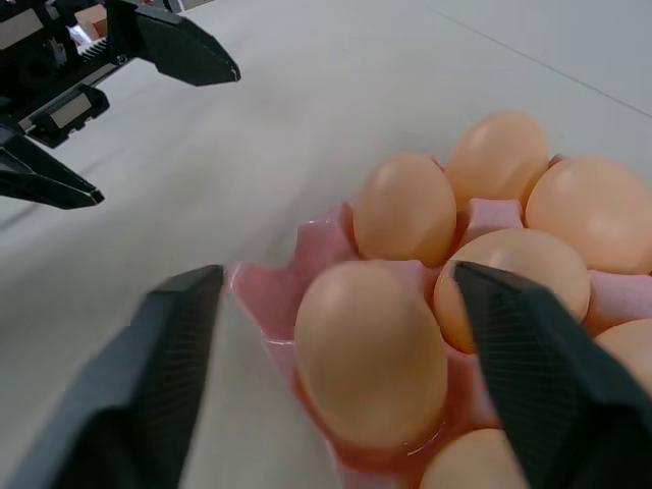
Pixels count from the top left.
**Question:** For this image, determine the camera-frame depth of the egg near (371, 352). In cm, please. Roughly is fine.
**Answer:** 10 cm from the camera.

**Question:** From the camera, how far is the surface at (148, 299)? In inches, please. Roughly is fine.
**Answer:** That's 3 in.

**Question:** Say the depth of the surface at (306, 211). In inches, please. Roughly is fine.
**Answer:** Depth: 8 in.

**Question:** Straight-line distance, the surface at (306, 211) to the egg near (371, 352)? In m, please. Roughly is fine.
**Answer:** Roughly 0.12 m.

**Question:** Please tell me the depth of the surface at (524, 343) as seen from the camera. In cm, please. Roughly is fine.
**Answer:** 7 cm.

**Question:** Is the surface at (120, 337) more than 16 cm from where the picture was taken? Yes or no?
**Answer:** No

